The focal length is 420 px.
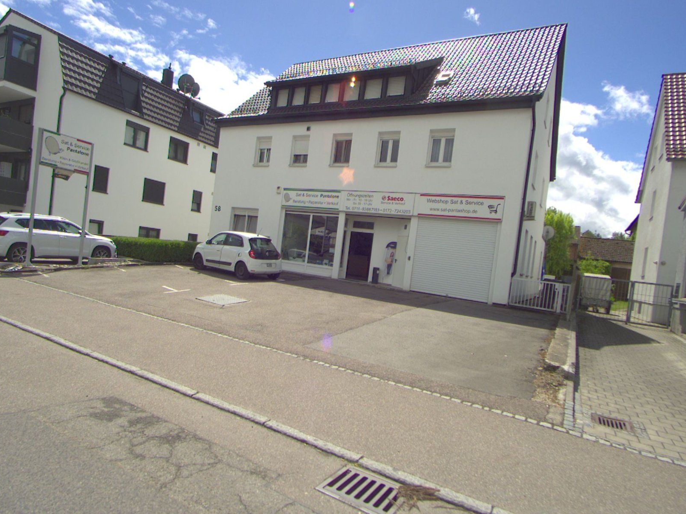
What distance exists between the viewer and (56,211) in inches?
794

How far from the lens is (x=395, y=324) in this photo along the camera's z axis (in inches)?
367

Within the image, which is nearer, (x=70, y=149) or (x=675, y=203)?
(x=70, y=149)

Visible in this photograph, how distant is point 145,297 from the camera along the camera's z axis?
975 cm

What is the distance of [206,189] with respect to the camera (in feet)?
93.8

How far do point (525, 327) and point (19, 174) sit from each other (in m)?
25.8

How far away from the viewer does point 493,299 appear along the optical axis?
14854 millimetres

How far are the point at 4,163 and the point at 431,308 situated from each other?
78.2 ft

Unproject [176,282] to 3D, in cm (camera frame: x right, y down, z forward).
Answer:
(-504, 75, 1256)

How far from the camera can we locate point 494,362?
6.95m

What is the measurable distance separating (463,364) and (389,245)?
35.9ft

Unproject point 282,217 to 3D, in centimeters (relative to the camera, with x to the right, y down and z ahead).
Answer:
(-279, -172, 1929)

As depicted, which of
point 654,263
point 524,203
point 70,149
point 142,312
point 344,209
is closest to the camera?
point 142,312

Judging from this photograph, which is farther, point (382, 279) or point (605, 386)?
point (382, 279)

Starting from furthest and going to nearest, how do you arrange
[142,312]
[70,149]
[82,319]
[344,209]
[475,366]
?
[344,209] → [70,149] → [142,312] → [82,319] → [475,366]

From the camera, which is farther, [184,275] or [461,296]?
[461,296]

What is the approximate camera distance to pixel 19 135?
68.1 ft

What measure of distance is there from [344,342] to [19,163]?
23.9m

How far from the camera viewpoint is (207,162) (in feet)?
93.2

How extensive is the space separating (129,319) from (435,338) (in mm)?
5785

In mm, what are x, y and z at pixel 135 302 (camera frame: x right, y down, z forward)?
(-4653, 981, 9206)

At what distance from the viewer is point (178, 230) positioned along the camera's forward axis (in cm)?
2685

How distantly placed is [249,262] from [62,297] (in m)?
5.83
